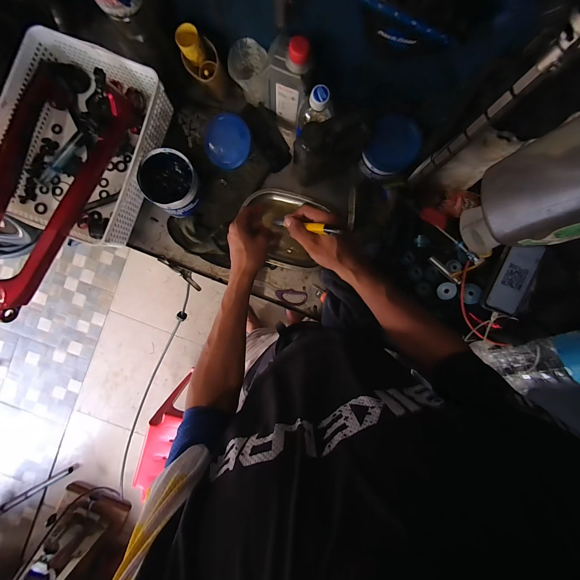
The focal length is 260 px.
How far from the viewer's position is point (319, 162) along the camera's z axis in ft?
1.45

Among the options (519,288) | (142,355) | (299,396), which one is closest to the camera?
(299,396)

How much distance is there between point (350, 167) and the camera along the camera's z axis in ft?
1.86

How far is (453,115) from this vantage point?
0.39m

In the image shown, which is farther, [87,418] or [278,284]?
[87,418]

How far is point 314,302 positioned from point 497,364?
42.2 cm

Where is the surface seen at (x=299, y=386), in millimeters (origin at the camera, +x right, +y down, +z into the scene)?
(12, 125, 339)

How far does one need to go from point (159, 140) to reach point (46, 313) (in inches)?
60.91

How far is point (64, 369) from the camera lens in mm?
1441

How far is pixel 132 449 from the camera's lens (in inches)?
46.07

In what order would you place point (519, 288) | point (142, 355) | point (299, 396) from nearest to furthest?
1. point (299, 396)
2. point (519, 288)
3. point (142, 355)

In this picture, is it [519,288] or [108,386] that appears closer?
[519,288]

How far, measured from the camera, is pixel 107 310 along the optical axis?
1488 millimetres

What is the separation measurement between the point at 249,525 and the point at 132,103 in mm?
660

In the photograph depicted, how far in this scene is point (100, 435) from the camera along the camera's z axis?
149.0 centimetres

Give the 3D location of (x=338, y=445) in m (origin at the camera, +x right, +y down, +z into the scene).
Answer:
(0.044, 0.139, 0.234)

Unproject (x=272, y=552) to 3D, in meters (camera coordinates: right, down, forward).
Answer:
(-0.012, 0.178, 0.177)

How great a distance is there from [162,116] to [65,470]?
6.361 ft

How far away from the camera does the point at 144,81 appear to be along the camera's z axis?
48.5cm

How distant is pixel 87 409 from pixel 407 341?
1786 mm

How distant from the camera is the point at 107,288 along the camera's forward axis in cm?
146.4

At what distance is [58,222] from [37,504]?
6.482 ft

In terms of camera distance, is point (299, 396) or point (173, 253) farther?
point (173, 253)
